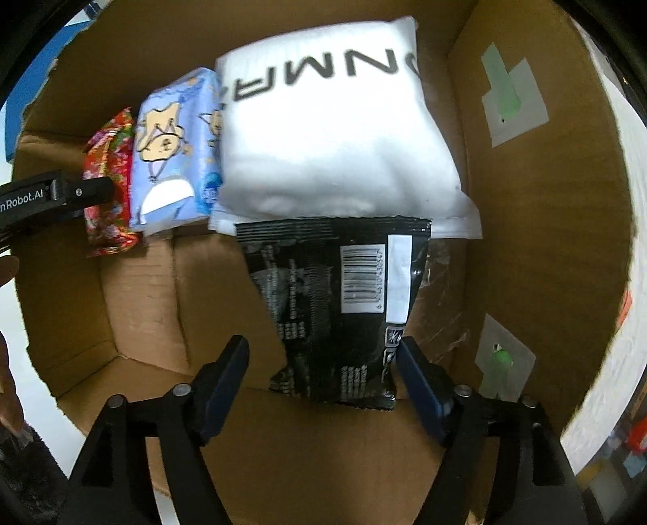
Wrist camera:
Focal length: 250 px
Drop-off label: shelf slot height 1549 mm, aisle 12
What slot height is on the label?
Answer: 1549 mm
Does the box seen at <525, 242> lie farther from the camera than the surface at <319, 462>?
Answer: Nope
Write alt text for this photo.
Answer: A black two-fingered gripper reaches into a cardboard box of colorful packaged goods.
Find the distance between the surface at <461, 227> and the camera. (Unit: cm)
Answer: ~9.3 cm
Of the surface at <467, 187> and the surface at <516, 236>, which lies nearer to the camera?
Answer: The surface at <516, 236>
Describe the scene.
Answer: An open cardboard box holds several packaged items, including a large white pouch, a black packet with a white label, a blue packet with a cartoon animal and a small red wrapper. Two black gripper fingers reach in from the bottom of the view. Part of a person's hand shows at the left edge.
